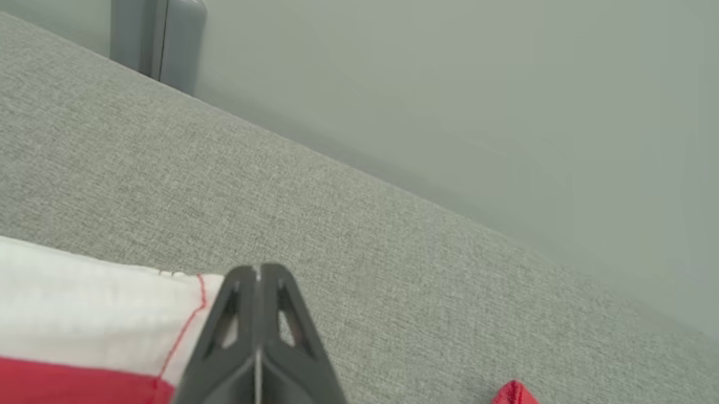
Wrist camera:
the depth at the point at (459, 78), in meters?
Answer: Looks like 0.531 meters.
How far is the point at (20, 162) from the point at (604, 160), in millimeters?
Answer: About 526 millimeters, straight-line.
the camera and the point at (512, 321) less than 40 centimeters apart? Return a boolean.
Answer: true
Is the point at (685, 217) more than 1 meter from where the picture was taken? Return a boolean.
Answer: false
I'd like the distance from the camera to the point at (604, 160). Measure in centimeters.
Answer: The camera is 56.8 centimeters from the point at (604, 160).
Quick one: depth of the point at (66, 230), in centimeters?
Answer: It's 19.0 centimeters away.
